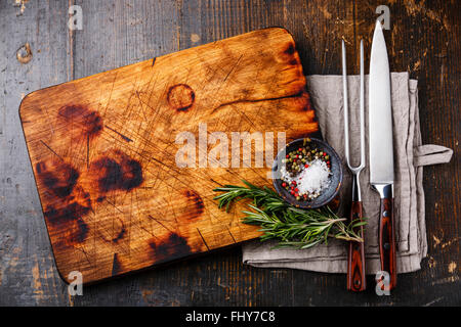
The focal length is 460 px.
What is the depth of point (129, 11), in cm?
63.4
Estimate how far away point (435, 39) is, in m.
0.623
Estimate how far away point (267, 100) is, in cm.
57.7
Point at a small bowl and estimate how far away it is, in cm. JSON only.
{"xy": [333, 177], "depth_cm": 54.7}
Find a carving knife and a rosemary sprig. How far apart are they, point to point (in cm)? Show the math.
Carving knife: at (381, 151), depth ≈ 57.2 cm
Rosemary sprig: at (288, 218), depth ≈ 55.8 cm
Difference across the image ≈ 14.4 cm
Depth difference = 57.2 − 55.8 = 1.4 cm
Total distance = √(difference across the image² + depth difference²) = √(14.4² + 1.4²) = 14.5 cm
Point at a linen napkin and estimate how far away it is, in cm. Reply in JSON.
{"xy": [370, 197], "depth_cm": 57.9}
